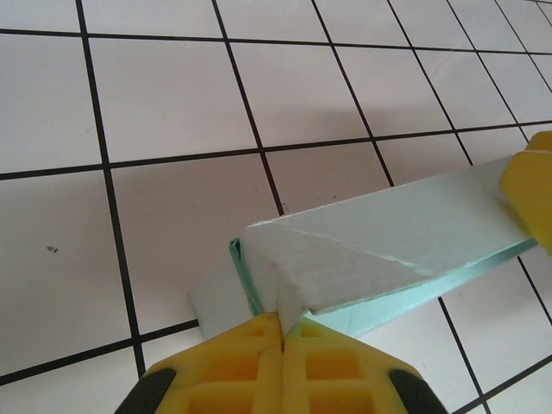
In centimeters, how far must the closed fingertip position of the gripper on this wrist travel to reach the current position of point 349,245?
3.1

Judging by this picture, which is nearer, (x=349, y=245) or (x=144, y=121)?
(x=349, y=245)

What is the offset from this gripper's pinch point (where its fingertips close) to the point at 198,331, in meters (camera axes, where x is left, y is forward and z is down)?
(0.042, 0.090, 0.032)

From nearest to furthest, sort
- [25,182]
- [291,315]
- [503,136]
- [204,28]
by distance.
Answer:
[291,315], [25,182], [204,28], [503,136]

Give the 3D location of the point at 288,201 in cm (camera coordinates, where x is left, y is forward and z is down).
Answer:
(-1.0, 23.2, -0.5)

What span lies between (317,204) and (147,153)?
0.12 metres

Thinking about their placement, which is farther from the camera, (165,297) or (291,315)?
(165,297)

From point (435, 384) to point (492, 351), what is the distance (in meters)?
0.06

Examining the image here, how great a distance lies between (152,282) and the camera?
0.18 metres

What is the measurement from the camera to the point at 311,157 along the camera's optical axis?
0.25 metres

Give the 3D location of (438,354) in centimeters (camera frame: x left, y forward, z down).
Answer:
(-11.0, 22.6, 9.8)

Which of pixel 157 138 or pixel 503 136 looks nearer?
pixel 157 138

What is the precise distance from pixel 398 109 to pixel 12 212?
294 mm

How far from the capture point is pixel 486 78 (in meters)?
0.37

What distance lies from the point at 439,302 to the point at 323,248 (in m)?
0.19

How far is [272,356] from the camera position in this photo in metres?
0.07

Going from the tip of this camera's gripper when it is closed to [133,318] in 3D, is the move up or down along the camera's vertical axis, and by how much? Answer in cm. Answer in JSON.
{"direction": "down", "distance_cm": 2.3}

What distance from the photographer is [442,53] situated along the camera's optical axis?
0.36m

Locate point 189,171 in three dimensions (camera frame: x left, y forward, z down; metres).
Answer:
(0.054, 0.216, -0.024)

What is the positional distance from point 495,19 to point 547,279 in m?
0.34

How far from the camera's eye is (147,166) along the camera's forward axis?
0.684ft

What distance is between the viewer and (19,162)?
18.5cm

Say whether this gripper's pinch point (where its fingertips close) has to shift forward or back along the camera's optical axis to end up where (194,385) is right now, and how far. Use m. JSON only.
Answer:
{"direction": "back", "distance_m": 0.034}

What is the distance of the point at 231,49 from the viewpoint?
26.6cm

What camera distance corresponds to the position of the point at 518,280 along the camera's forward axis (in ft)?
0.91

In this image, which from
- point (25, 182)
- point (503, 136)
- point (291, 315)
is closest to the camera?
point (291, 315)

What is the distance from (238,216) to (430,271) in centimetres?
14.2
